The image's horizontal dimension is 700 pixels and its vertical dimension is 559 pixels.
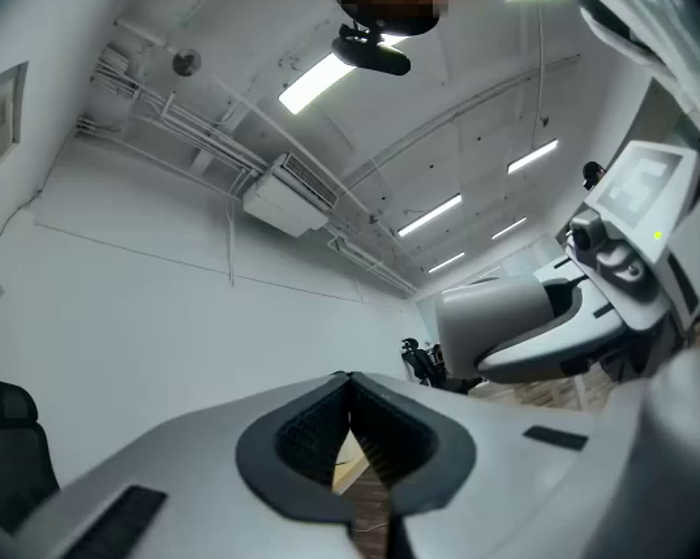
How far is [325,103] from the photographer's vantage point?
5.172 ft

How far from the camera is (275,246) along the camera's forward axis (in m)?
2.268

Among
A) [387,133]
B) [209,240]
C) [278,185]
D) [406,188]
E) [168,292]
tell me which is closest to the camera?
[168,292]

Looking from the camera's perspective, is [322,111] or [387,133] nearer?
[322,111]

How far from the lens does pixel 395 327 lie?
4231 mm

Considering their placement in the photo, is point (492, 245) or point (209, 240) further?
point (492, 245)

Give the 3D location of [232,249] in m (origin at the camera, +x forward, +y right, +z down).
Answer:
(1.678, -1.106, -0.285)

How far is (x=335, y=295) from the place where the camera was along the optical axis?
9.483 ft

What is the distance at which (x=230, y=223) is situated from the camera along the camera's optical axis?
1.741m

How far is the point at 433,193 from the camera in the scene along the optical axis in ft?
11.243

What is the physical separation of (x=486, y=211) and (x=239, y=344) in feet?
19.647

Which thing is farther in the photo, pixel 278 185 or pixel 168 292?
pixel 278 185

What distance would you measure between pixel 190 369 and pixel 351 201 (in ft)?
9.842

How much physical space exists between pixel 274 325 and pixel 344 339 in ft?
3.590

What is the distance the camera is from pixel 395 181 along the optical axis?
2950 millimetres

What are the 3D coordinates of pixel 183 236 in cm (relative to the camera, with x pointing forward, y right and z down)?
(132.0, -138.8, -36.2)

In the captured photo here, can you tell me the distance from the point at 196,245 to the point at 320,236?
2154 millimetres

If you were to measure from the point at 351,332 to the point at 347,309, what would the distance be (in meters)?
0.377

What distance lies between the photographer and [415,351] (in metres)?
2.129

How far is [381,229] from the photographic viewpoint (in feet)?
13.383

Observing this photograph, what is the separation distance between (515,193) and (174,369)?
22.475 ft

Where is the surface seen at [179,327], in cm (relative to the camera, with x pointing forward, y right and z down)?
(104.3, -113.9, 32.5)

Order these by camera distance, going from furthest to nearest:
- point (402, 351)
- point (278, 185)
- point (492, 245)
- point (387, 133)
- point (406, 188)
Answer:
point (492, 245), point (402, 351), point (406, 188), point (387, 133), point (278, 185)
